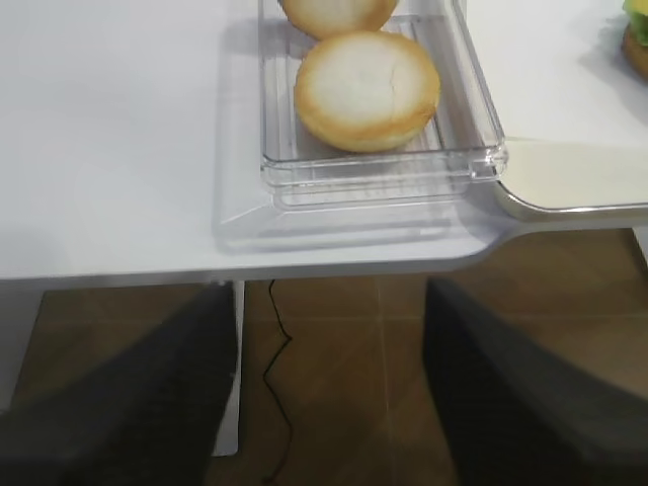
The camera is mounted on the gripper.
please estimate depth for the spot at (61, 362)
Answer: Approx. 1104 mm.
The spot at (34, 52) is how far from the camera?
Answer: Approx. 392 mm.
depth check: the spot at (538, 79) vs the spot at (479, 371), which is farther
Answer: The spot at (538, 79).
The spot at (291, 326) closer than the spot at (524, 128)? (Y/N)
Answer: N.
